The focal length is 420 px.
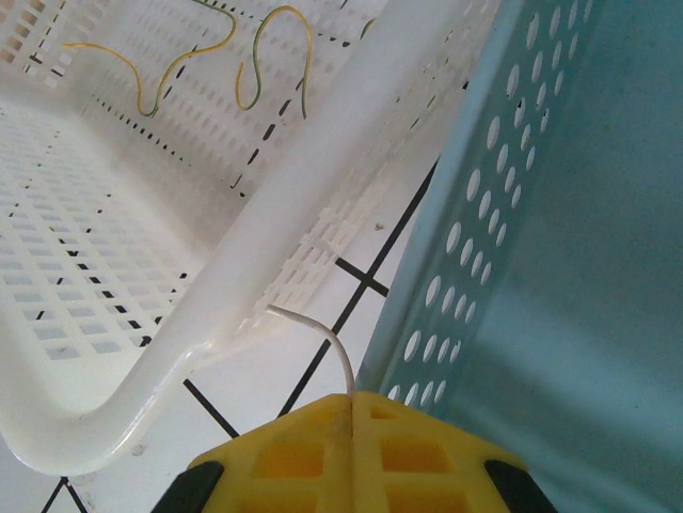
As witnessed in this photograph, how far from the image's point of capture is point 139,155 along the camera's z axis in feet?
0.91

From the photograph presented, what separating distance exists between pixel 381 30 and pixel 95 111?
29.8 centimetres

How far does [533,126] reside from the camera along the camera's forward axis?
139 millimetres

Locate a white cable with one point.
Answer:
(326, 333)

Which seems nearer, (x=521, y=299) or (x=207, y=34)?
(x=521, y=299)

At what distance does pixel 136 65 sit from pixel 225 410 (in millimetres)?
248

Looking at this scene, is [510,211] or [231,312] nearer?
[231,312]

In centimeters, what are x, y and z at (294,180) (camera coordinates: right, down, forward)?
(-1.0, -1.7, 9.0)

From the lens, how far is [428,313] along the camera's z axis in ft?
0.36

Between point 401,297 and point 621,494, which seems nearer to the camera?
point 401,297

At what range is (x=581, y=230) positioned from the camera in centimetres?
15.5

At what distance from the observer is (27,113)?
29.8 centimetres

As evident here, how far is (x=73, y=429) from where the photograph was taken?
0.346 feet

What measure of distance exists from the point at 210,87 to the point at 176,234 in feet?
0.31

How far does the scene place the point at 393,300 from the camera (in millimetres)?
99

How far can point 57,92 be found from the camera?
32.4cm

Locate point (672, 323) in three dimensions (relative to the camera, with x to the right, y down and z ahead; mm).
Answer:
(110, 21, 138)

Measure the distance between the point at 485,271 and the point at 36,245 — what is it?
0.18m
